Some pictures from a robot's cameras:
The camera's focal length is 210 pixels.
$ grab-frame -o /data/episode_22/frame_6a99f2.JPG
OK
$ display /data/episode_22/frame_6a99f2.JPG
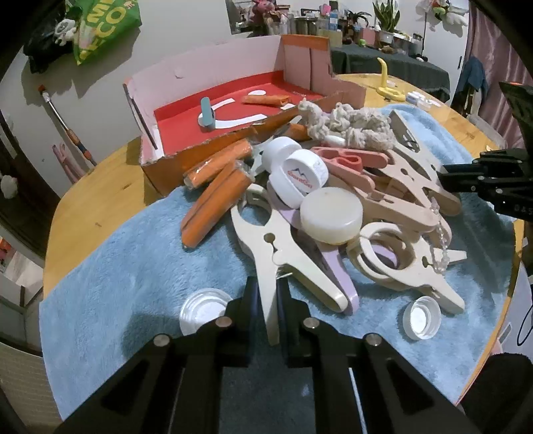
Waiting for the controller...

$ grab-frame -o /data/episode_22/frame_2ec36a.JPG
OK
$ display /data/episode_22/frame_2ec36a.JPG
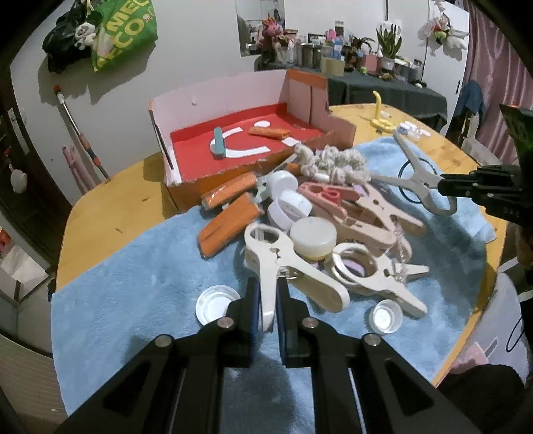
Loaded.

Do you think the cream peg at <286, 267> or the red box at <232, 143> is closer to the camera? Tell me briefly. That's the cream peg.
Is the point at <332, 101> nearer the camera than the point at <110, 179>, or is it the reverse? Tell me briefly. The point at <110, 179>, I think.
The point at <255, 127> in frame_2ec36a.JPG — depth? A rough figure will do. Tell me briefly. Close to 343 mm.
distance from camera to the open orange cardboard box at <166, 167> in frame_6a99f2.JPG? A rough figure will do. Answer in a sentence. The open orange cardboard box at <166, 167> in frame_6a99f2.JPG sits about 158 mm away.
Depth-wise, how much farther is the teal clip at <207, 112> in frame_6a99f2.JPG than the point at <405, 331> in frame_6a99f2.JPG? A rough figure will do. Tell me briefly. Roughly 125 mm.
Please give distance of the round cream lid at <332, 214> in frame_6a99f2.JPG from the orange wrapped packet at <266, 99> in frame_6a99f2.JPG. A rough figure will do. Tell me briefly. It's about 236 mm.
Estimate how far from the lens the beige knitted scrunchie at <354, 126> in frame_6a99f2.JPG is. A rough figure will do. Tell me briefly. It's about 137 mm away.
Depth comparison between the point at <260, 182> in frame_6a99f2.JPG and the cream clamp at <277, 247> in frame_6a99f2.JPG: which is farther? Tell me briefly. That's the point at <260, 182> in frame_6a99f2.JPG.
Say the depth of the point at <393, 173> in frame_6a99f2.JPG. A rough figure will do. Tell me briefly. 127 mm or so.
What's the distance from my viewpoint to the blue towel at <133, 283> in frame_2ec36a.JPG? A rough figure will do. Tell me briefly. Its depth is about 179 mm.
